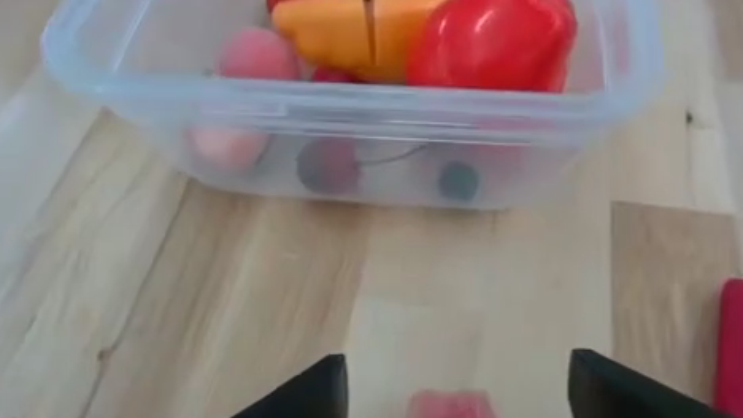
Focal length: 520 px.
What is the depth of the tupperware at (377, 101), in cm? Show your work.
Real span ≈ 14.3 cm
Opposite edges: (96, 101), (646, 101)
Apparent span = 646 − 96 = 550 px
Distance = focal length × real span ÷ apparent span = 520 × 14.3 ÷ 550 = 13.5 cm
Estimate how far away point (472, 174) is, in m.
0.17
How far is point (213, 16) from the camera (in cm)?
20.6
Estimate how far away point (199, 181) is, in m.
0.20
